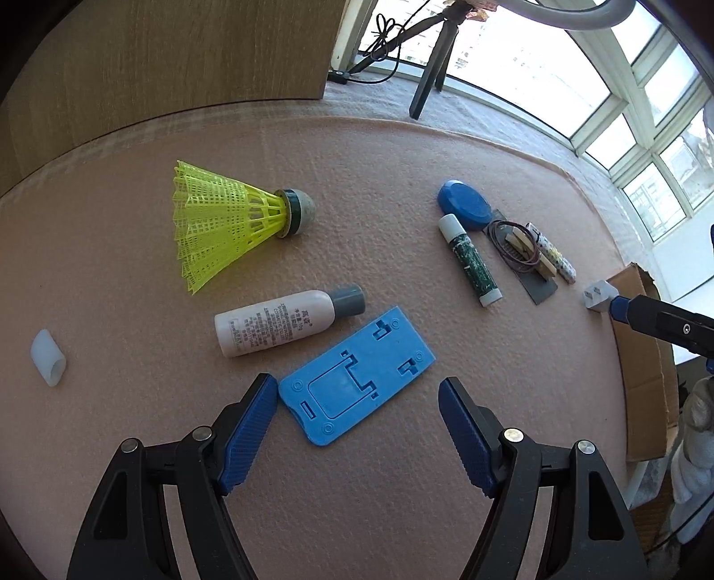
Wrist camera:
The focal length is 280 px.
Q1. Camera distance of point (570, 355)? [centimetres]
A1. Around 19.4 cm.

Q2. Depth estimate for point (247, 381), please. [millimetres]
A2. The camera is 119 mm from point (247, 381).

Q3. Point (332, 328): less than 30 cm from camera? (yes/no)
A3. Yes

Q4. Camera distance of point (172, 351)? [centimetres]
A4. It's roughly 11.2 cm from the lens.

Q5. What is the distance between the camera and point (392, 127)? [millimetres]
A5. Close to 242 mm.

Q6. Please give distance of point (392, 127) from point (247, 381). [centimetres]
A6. Estimated: 26.7 cm.

